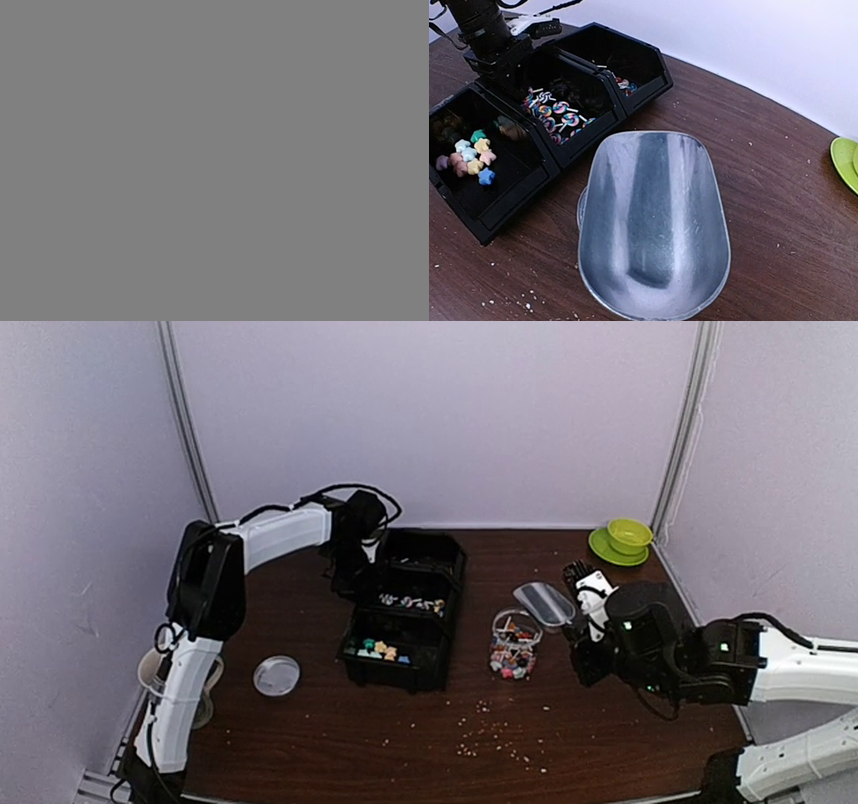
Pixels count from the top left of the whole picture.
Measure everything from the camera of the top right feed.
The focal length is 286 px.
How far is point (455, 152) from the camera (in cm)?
32.3
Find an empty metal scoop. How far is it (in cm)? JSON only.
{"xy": [655, 223], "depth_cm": 13.6}
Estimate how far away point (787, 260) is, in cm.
32.2
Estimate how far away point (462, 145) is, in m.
0.33
